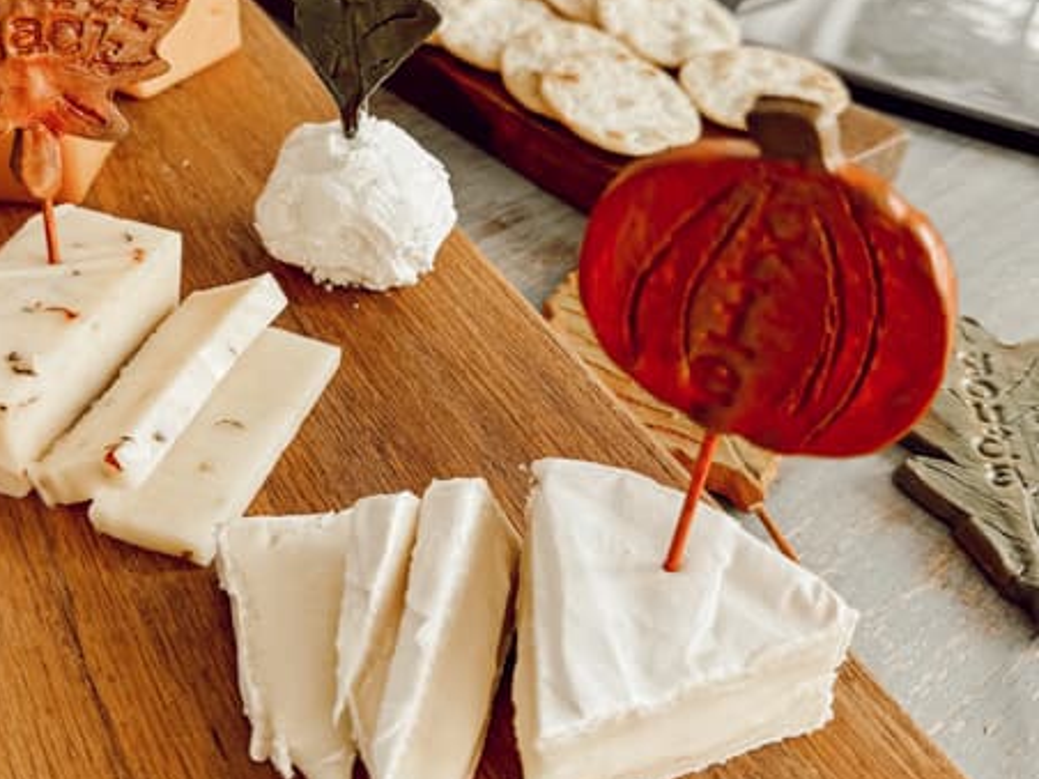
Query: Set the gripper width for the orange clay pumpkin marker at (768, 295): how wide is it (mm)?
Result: 59 mm.
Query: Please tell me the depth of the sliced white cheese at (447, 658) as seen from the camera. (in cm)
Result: 29.4 cm.
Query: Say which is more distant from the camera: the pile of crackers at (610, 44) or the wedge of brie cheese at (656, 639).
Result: The pile of crackers.
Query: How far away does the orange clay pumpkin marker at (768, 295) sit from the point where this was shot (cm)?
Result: 28.3 cm.
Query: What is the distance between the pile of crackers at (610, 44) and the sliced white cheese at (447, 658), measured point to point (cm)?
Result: 20.1 cm.
